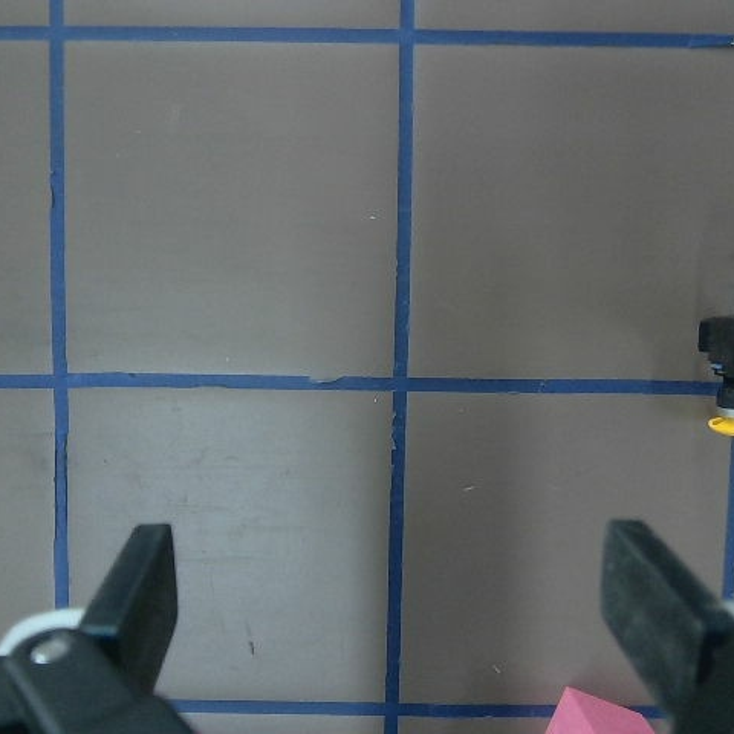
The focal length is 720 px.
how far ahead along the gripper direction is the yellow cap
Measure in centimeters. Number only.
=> 30.8
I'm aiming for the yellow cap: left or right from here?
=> right
